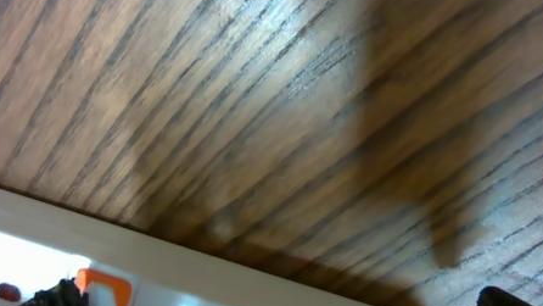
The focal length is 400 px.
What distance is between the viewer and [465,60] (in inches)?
3.46

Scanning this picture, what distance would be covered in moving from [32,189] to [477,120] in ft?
0.416

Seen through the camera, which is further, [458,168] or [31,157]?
[31,157]

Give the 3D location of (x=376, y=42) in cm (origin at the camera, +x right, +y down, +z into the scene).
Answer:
(2.4, -2.5, 9.0)

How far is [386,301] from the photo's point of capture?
113 mm

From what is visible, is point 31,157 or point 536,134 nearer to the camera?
point 536,134

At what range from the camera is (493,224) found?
0.100 meters

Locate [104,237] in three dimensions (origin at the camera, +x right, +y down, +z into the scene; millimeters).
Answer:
(-47, 24, 112)

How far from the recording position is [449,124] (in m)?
0.093

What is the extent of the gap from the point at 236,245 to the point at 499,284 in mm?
74

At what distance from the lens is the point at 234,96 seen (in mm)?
100

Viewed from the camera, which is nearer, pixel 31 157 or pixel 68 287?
pixel 68 287

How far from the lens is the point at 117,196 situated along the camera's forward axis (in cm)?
11.7

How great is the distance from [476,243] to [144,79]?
0.319ft

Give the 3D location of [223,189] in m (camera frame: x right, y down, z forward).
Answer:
(-0.013, 0.010, 0.110)

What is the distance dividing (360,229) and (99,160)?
7.6 cm

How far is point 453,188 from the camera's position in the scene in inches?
3.87

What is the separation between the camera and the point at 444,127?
3.69 inches

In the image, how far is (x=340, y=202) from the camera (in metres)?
0.105

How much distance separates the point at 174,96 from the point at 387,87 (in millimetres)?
53

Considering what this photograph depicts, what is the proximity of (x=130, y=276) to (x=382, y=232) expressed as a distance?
0.221ft
